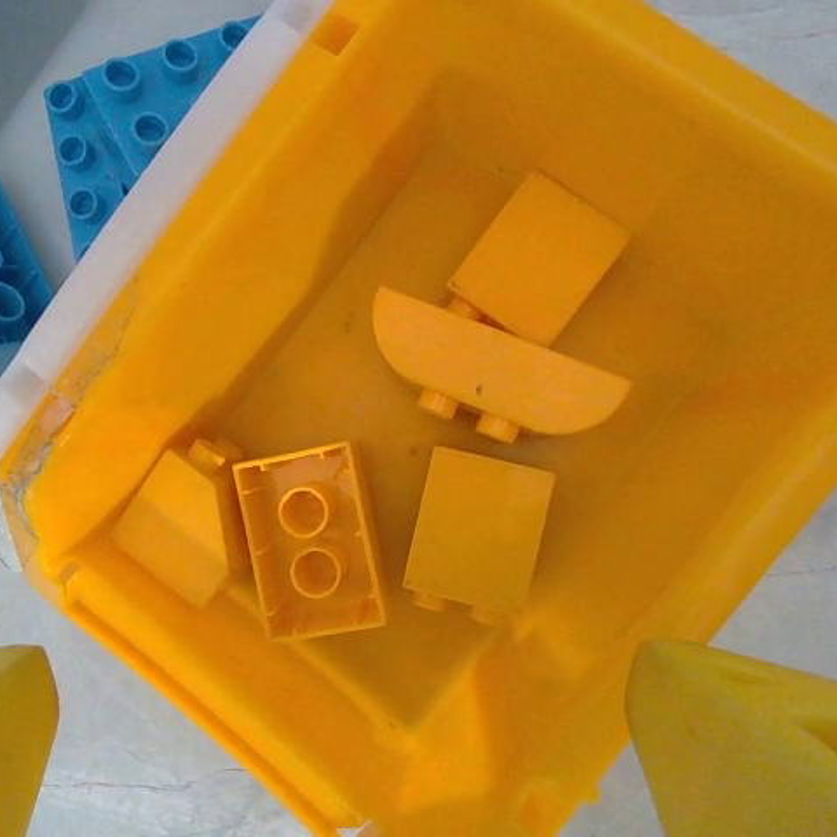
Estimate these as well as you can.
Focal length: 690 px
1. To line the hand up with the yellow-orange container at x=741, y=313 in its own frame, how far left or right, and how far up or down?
10.2 cm right / 2.2 cm up
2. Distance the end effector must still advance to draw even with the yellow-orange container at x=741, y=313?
9.7 cm
